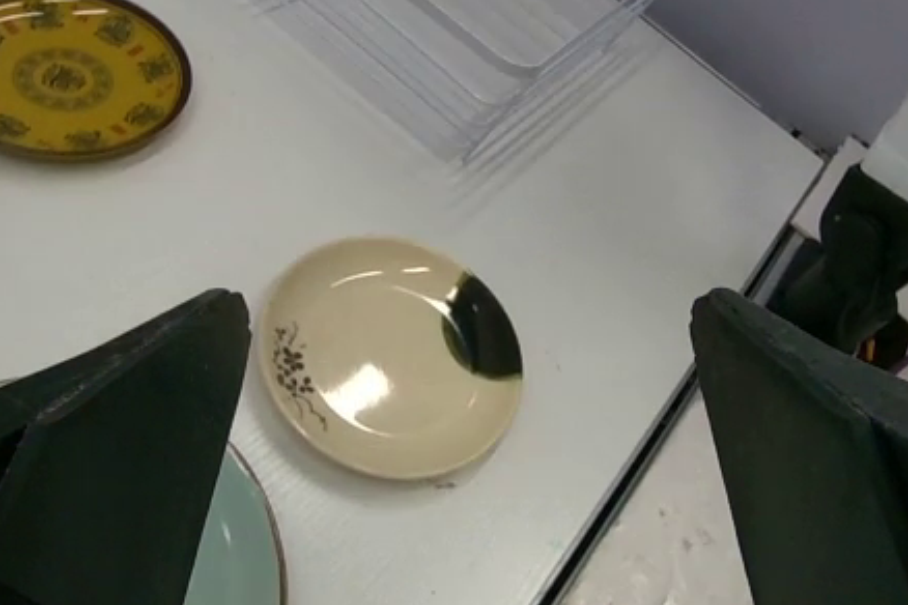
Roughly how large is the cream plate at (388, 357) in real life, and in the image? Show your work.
Physical span ~ 15.1 cm
Edge pixels: (268, 299), (511, 420)
Apparent span = sqrt((511 - 268)**2 + (420 - 299)**2) = 271 px
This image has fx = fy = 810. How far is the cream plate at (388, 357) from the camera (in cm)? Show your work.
Distance = focal length * physical span / apparent span = 810 * 15.1 / 271 = 45.1 cm
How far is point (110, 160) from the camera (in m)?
0.472
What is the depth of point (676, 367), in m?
0.544
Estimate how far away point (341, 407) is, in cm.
43.1
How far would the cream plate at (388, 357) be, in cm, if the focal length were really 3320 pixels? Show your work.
Distance = focal length * physical span / apparent span = 3320 * 15.1 / 271 = 185.0 cm
